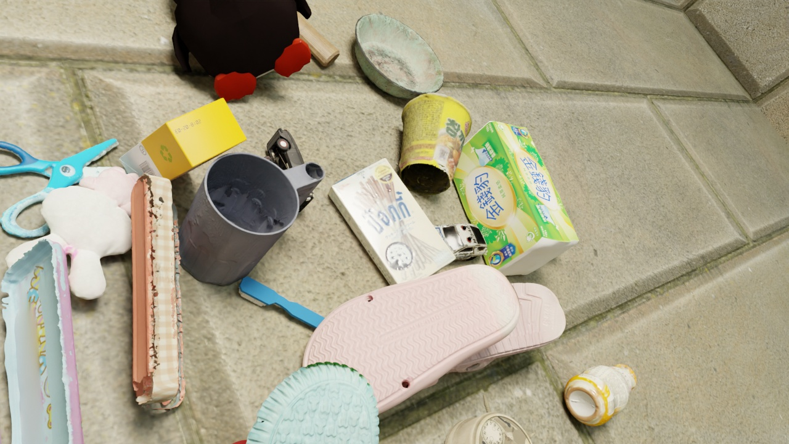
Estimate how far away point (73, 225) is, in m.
0.454
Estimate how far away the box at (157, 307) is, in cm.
45.6
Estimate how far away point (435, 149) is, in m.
0.704
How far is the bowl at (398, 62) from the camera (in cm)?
85.8
